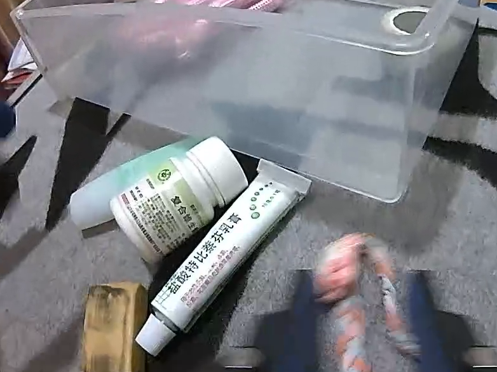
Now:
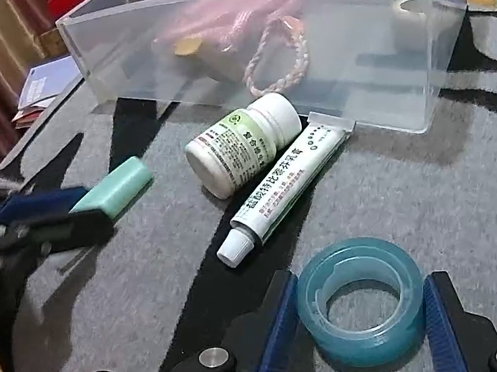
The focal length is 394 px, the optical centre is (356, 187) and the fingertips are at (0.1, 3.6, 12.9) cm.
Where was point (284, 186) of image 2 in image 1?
[212, 268]
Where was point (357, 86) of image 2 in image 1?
[326, 124]
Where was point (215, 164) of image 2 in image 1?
[137, 234]
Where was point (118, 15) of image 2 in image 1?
[68, 16]
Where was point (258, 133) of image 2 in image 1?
[189, 198]
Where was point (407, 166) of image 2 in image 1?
[368, 249]
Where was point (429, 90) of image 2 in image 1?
[409, 143]
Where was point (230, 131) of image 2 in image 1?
[156, 194]
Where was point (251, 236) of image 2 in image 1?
[171, 326]
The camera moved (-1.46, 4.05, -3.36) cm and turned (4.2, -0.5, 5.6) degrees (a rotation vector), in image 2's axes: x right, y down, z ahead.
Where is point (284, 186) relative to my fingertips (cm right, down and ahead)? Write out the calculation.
Match in image 1: (212, 268)
Lens distortion: large, but it has little effect on this depth
Corrected for the turn = (212, 268) rotated by (-4.2, 0.5, -5.6) degrees = (223, 312)
Shift in y = 312 - 186 = 126 px
Pixels from centre = 312 - 187 = 125 px
Depth = (focal length * move down - pixels from centre * move ahead) / shift = (394 * 4.05 - 125 * (-3.36)) / 126 = (1595.7 - (-420)) / 126 = 2015.7 / 126 = 16.0 cm
Right of the camera = (x - centre x) * depth / focal length = (284 - 356) * 16.0 / 394 = -2.9 cm
Down from the camera = (y - centre y) * depth / focal length = (186 - 187) * 16.0 / 394 = 0.0 cm
From the fingertips = (right, down, depth) - fingertips = (-2.9, 0.0, 16.0) - (0.1, 3.6, 12.9) = (-3.0, -3.6, 3.1) cm
Would the fingertips close on that exact spot? no
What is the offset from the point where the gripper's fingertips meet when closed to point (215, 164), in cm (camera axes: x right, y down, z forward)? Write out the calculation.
Match in image 1: (137, 234)
Lens distortion: large, but it has little effect on this depth
Corrected for the turn = (137, 234) rotated by (-4.2, 0.5, -5.6) degrees = (146, 285)
Shift in y = 285 - 164 = 121 px
Pixels from centre = 285 - 187 = 98 px
Depth = (focal length * move down - pixels from centre * move ahead) / shift = (394 * 4.05 - 98 * (-3.36)) / 121 = (1595.7 - (-329.28)) / 121 = 1924.98 / 121 = 15.9 cm
Right of the camera: about -6.0 cm
Down from the camera: about -1.0 cm
From the fingertips = (right, down, depth) - fingertips = (-6.0, -1.0, 15.9) - (0.1, 3.6, 12.9) = (-6.1, -4.6, 3.0) cm
Would the fingertips close on that exact spot? no
